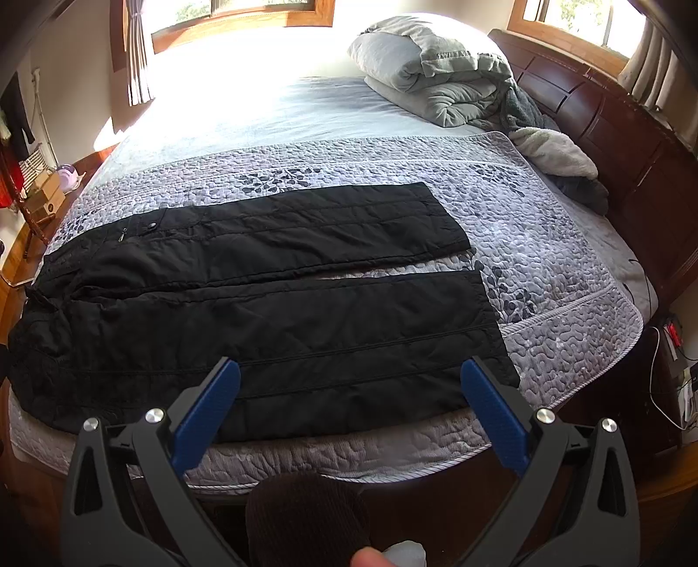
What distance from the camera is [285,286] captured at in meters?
0.313

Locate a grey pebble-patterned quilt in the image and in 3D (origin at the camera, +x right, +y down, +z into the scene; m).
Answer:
[545,262], at (0.391, -0.050, 0.433)

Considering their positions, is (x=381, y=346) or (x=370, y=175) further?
(x=370, y=175)

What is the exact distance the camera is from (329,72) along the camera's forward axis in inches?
56.38

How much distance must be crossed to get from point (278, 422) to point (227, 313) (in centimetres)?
13.1

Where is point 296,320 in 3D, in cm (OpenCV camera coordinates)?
(-6.1, 3.7, 29.1)

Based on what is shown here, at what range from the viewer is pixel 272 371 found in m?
0.258

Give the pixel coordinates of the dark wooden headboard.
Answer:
(611,114)

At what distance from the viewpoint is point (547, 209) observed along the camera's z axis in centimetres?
55.0

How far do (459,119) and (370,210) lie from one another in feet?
2.357

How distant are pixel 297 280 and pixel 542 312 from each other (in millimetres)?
397

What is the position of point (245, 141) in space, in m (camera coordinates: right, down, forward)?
(-0.300, -0.412, 0.634)

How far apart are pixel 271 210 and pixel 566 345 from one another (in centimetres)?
54.4

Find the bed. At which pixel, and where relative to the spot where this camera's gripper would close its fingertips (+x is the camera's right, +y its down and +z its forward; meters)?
(567, 244), offset (0.513, -0.137, 0.347)

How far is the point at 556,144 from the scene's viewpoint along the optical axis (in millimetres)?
626

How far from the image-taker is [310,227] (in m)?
0.385

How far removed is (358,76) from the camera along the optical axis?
48.59 inches

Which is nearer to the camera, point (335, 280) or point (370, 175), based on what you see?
point (335, 280)

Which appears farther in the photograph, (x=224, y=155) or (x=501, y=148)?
(x=501, y=148)

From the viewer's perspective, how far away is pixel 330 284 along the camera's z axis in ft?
1.070
